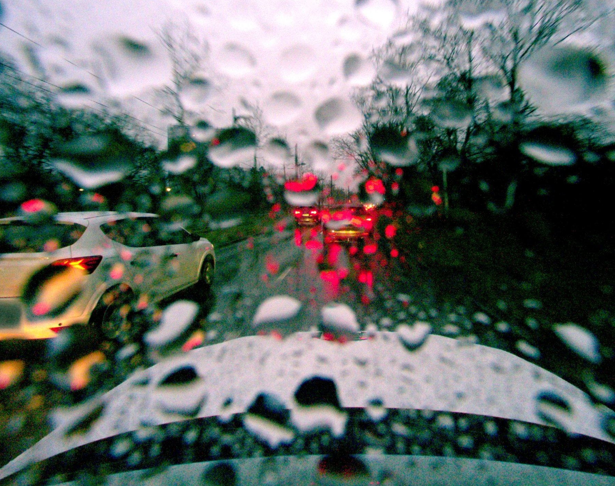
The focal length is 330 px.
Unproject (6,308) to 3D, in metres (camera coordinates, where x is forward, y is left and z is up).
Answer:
(2.98, 2.41, -0.50)

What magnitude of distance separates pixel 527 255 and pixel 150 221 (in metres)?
7.69

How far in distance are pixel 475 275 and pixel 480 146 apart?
31.6 ft

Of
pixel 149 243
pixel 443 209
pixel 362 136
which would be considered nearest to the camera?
pixel 149 243

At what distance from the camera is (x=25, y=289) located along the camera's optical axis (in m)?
3.02

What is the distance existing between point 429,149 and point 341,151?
492 inches

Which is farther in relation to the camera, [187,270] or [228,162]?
[228,162]

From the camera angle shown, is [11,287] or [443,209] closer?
[11,287]

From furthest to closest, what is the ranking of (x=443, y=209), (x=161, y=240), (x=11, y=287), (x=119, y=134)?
(x=119, y=134), (x=443, y=209), (x=161, y=240), (x=11, y=287)

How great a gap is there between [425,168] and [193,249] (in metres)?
32.4

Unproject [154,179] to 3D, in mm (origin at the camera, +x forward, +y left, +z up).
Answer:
(59180, 26197, 10871)

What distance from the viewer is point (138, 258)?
441 centimetres

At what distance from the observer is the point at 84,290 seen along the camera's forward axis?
351 cm

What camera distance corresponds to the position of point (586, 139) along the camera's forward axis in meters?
9.83

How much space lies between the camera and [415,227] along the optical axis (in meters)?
15.1

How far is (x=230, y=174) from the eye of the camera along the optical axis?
1724 inches

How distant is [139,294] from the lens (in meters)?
4.48

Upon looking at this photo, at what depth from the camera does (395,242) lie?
432 inches

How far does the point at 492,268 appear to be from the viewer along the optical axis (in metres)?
6.32

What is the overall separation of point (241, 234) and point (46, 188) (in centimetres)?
3063

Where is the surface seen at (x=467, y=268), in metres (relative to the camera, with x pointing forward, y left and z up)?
(6.46, -3.18, -0.50)

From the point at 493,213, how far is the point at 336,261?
19.6 feet
